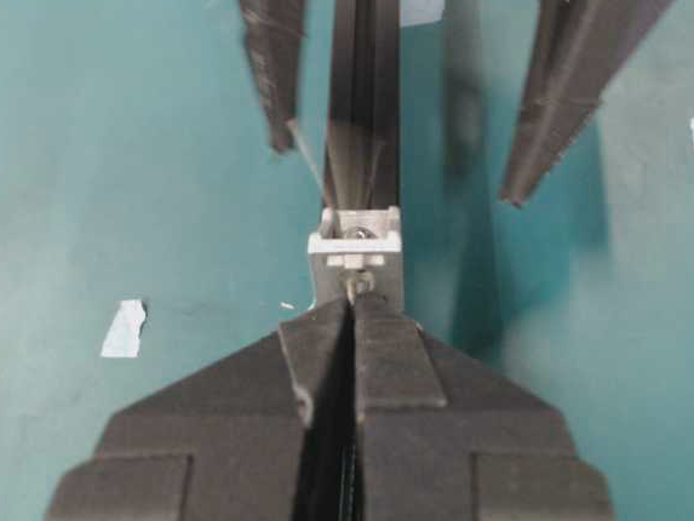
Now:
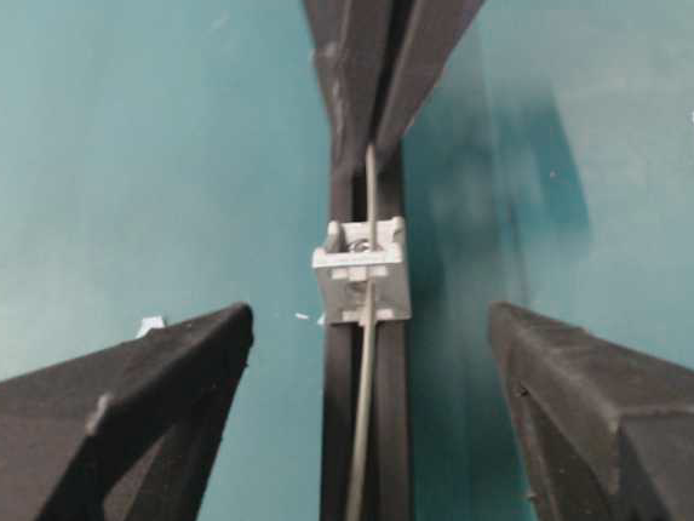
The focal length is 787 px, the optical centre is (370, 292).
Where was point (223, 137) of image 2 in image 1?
[212, 119]
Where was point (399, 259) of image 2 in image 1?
[397, 249]
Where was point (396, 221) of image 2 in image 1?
[392, 210]
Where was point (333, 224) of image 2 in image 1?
[328, 211]
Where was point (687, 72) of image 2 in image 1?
[686, 78]
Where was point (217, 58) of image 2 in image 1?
[208, 39]
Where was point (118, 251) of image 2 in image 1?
[97, 231]
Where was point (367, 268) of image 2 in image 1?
[364, 256]
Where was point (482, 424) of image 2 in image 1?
hidden
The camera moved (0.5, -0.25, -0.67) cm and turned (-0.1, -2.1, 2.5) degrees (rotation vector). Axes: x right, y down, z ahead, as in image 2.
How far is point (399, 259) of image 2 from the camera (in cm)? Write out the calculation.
In image 1: (397, 249)
Lens distortion: small
Corrected for the turn = (397, 249) rotated by (0.1, 2.1, -2.5) degrees = (424, 246)
Disparity in x = 424 − 399 = 25 px
Pixels from centre = 424 − 370 = 54 px
Depth = (focal length × move right − pixels from centre × move ahead) / disparity = (787 × 0.5 − 54 × (-0.67)) / 25 = (393.5 − (-36.18)) / 25 = 429.68 / 25 = 17.2 cm
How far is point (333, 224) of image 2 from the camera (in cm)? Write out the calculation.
In image 1: (328, 211)
Lens distortion: small
Corrected for the turn = (328, 211) rotated by (0.1, 2.1, -2.5) degrees = (353, 211)
Disparity in x = 353 − 333 = 20 px
Pixels from centre = 353 − 370 = -17 px
Depth = (focal length × move right − pixels from centre × move ahead) / disparity = (787 × 0.5 − (-17) × (-0.67)) / 20 = (393.5 − 11.39) / 20 = 382.11 / 20 = 19.1 cm
